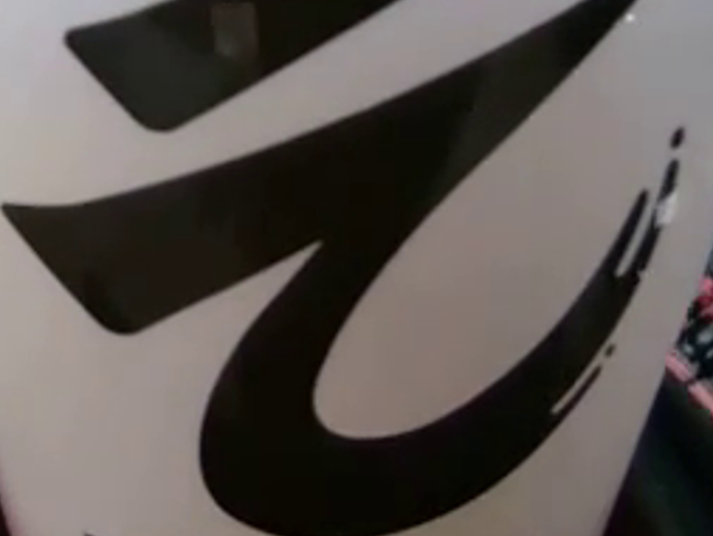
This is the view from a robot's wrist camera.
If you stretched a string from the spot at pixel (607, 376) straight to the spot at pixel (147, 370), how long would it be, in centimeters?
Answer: 3
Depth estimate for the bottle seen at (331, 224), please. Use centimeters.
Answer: 6
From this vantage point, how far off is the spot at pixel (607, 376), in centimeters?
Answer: 7
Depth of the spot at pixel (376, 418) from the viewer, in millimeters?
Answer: 66
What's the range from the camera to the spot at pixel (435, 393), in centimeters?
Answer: 7
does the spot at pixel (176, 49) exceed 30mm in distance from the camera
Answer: yes
